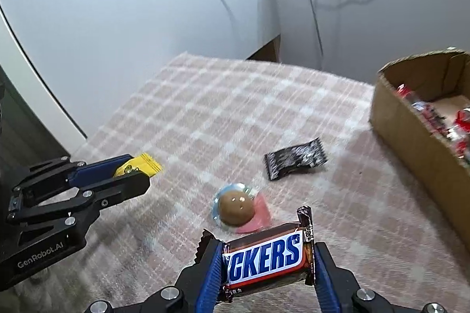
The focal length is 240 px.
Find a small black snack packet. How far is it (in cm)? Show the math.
Pixel: (286, 161)
Endpoints: (266, 168), (323, 150)
Size in pixels = sqrt((323 - 266)^2 + (168 - 150)^2) = 60 px
Physical size ≈ 5.1 cm
Distance from the camera = focal length * physical size / size in pixels = 240 * 5.1 / 60 = 20.4 cm
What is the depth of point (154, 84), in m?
0.353
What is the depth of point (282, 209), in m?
0.188
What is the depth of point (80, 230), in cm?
10.8
